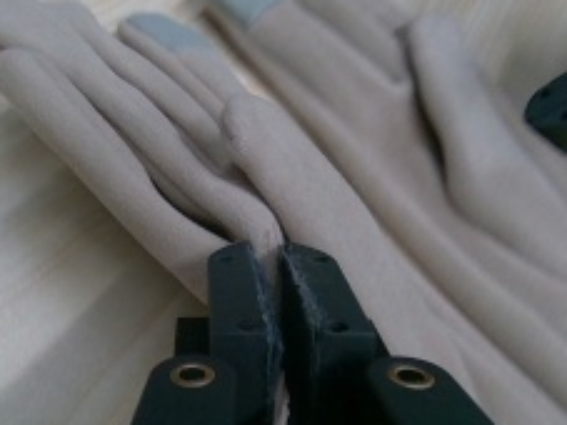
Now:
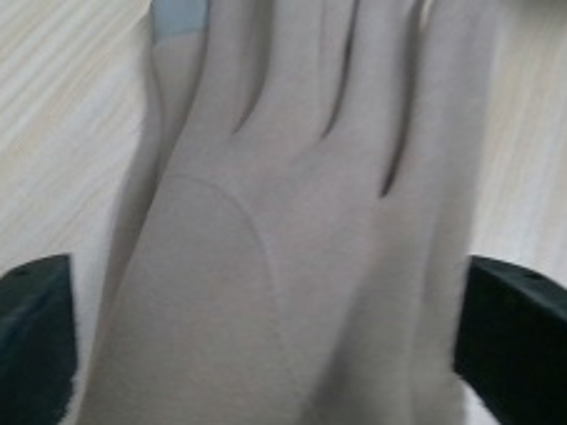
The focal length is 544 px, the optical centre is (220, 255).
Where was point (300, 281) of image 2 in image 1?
hidden
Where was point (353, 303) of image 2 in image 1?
hidden
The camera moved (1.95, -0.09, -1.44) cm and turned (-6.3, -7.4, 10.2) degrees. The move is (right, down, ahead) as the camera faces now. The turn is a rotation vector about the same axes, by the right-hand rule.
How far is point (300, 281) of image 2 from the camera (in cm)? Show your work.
In image 1: hidden, so can't triangulate
Depth by eye ≈ 14.7 cm
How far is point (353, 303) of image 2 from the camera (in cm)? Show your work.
In image 1: hidden, so can't triangulate
Depth by eye ≈ 14.6 cm
